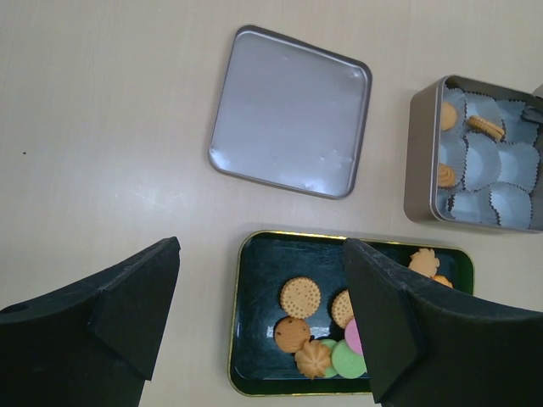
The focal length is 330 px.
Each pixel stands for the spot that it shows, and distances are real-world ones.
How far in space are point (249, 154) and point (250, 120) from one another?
0.136 ft

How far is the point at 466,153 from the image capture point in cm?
44.0

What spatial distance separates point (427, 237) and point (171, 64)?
1.279 ft

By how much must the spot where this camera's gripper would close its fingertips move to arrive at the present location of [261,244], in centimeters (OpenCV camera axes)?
(-0.8, 2.6, 24.2)

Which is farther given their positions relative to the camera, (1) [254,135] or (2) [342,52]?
(2) [342,52]

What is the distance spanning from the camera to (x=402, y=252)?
0.428m

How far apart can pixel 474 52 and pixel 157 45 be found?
445 mm

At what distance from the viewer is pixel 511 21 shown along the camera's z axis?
1.655 feet

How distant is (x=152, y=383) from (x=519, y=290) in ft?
1.657

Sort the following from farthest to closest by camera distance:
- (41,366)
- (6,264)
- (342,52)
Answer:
1. (342,52)
2. (6,264)
3. (41,366)

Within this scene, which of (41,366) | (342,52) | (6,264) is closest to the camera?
(41,366)

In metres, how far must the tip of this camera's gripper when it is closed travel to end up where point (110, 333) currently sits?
0.075

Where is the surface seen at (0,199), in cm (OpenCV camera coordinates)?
(-27.7, -0.9, 33.3)

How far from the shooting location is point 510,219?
44.6cm

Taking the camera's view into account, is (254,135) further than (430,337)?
Yes

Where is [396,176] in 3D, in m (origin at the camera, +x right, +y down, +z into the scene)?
(0.163, -0.042, 0.440)

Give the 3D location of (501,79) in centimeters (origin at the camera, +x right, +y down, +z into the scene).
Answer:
(34.2, -19.4, 49.2)

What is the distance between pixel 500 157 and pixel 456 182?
0.087 metres

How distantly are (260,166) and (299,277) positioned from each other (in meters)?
0.139

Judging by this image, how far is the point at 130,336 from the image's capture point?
0.099 meters

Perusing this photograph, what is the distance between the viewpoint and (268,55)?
409mm

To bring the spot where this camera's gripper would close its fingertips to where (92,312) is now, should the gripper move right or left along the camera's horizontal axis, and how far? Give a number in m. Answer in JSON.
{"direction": "left", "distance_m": 0.038}

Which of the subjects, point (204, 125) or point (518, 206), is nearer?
point (204, 125)

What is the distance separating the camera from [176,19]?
38.7cm

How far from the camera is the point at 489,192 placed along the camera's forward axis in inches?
17.50

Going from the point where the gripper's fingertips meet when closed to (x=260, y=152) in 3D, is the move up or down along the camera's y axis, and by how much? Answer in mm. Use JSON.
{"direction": "up", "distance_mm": 83}

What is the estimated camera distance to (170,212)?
1.216ft
